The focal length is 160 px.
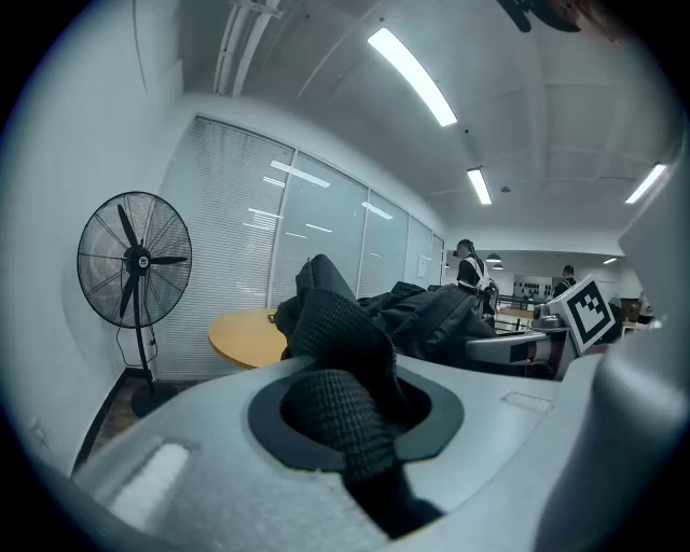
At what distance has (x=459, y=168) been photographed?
2415 mm

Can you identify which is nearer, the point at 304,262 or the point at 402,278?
the point at 304,262

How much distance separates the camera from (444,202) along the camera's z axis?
3.358m

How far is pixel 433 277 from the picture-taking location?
3.685 metres

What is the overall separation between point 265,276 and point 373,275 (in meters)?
1.432

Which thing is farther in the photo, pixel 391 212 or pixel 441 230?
pixel 441 230

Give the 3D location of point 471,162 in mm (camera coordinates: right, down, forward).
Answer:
(2263, -2011, 2189)

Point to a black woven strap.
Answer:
(334, 399)

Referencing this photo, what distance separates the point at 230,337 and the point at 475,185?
139.58 inches

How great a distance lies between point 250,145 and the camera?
1.169 meters

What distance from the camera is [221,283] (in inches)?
46.11

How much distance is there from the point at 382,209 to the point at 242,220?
1.880m

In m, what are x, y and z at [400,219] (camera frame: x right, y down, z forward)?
(0.917, -0.916, 2.650)

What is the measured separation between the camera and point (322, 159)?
5.380 ft

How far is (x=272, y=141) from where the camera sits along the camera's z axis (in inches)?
50.65

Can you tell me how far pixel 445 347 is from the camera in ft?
0.616

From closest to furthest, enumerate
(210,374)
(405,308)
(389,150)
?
(405,308) → (210,374) → (389,150)

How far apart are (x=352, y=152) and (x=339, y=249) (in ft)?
4.429
